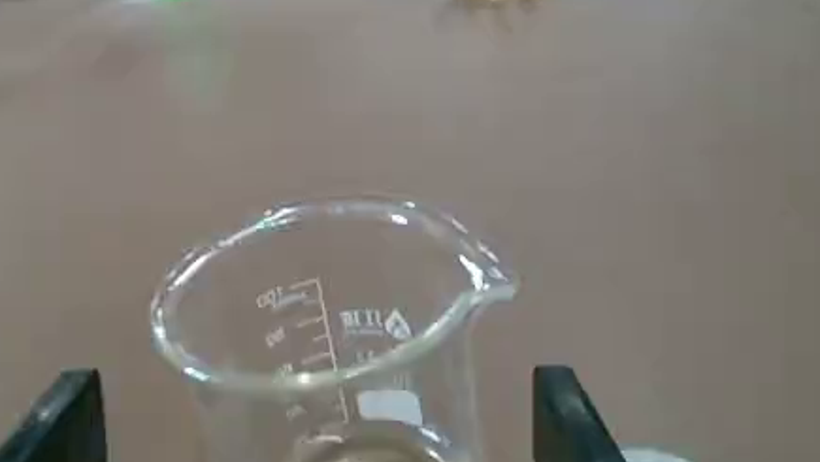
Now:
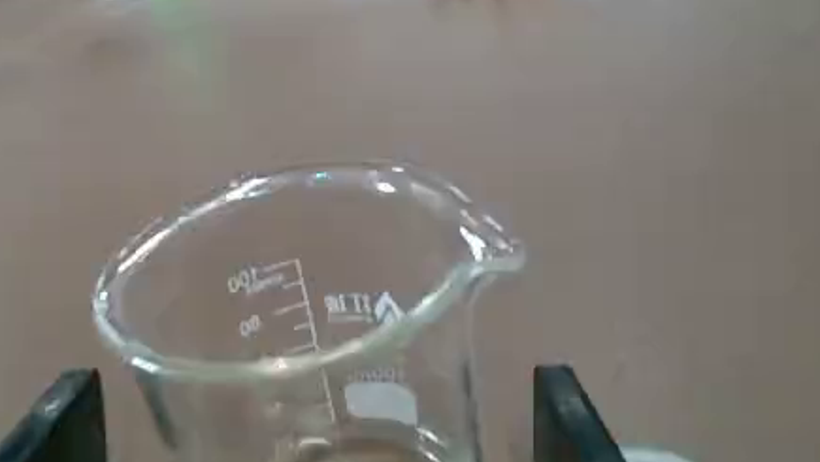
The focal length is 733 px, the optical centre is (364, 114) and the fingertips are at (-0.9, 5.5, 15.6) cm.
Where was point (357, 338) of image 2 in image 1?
[372, 355]
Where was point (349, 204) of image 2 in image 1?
[366, 234]
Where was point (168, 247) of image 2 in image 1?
[209, 269]
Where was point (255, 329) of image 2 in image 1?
[280, 339]
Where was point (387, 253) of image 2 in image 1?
[398, 277]
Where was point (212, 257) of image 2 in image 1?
[245, 276]
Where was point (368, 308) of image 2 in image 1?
[379, 322]
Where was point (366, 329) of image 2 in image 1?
[378, 343]
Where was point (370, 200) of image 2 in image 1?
[384, 231]
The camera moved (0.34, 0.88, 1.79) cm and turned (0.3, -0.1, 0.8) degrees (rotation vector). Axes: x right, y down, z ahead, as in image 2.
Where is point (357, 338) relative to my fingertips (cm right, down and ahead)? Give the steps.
In image 1: (372, 355)
Lens distortion: small, but there's too little parallax to triangulate reliably
Estimated depth ≈ 16.0 cm
Right of the camera = (x − centre x) × depth / focal length = (357 − 364) × 16.0 / 733 = -0.2 cm
Down from the camera = (y − centre y) × depth / focal length = (338 − 114) × 16.0 / 733 = 4.9 cm
From the fingertips = (right, down, depth) − fingertips = (-0.2, 4.9, 16.0) − (-0.9, 5.5, 15.6) = (0.7, -0.6, 0.4) cm
Is that point where the fingertips would close? maybe
